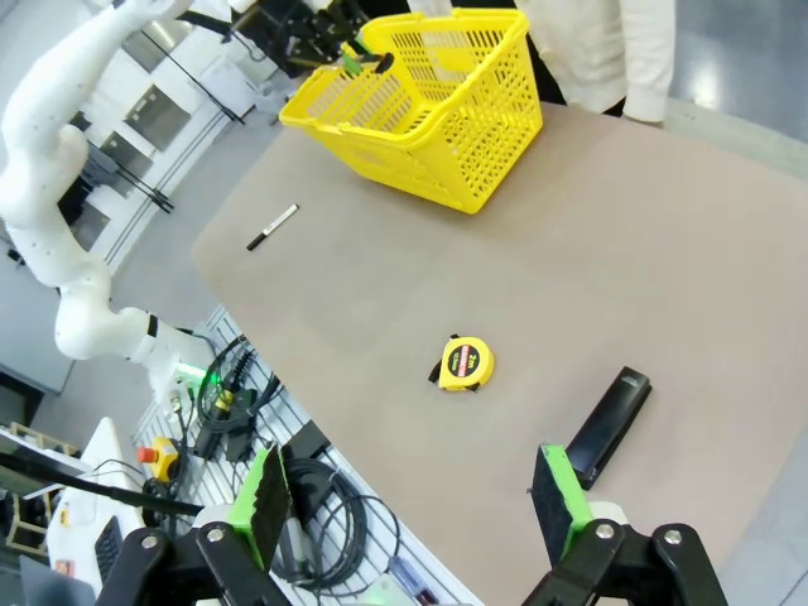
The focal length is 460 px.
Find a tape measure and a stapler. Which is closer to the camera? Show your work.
Tape measure: at (463, 362), depth ≈ 50.1 cm
Stapler: at (610, 426), depth ≈ 36.9 cm
Depths: 36.9 < 50.1
Closer to the camera: stapler
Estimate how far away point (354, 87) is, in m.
0.720
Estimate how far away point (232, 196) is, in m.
1.060
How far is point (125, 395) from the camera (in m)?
2.879
